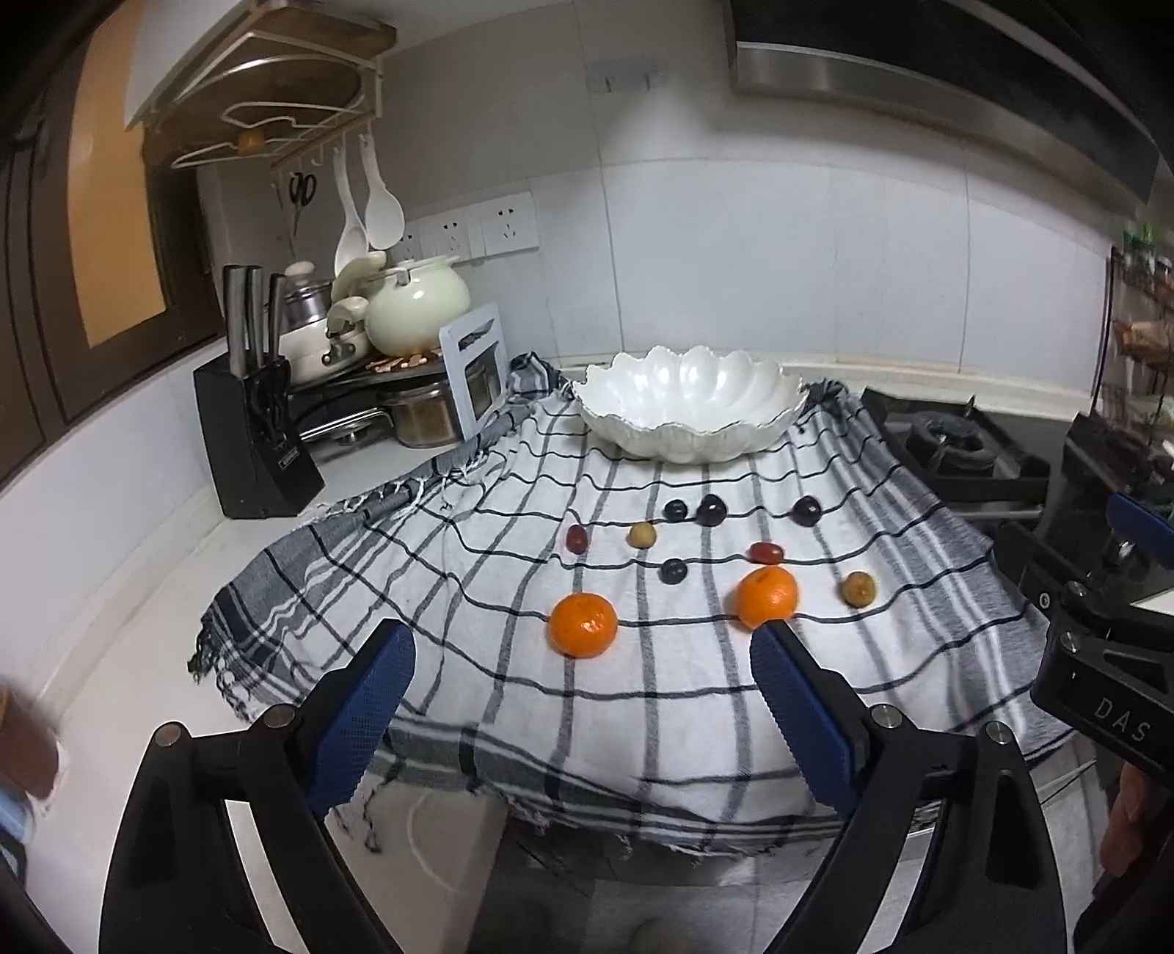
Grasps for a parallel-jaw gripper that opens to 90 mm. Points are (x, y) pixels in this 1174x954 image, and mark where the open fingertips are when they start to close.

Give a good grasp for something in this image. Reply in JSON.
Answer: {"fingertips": [[853, 567], [862, 627]]}

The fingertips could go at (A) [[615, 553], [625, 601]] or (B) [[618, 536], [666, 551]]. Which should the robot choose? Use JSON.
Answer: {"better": "B", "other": "misses"}

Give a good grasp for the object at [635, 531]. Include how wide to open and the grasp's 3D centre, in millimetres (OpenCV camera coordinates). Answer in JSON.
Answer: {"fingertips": [[641, 565], [643, 518]], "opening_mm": 63, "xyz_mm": [52, 36, 382]}

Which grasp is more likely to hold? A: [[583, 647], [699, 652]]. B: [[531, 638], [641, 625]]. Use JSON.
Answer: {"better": "B", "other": "finger_hits_object"}

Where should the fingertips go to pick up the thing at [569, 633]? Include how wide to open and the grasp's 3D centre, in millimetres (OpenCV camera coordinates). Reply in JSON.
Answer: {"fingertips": [[533, 630], [642, 635]], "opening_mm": 77, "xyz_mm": [4, 92, 300]}

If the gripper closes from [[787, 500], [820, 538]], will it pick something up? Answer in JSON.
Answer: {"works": true}

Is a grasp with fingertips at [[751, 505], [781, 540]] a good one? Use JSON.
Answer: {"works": false, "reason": "misses"}

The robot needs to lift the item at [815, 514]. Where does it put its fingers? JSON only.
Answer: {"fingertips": [[779, 512], [834, 522]]}

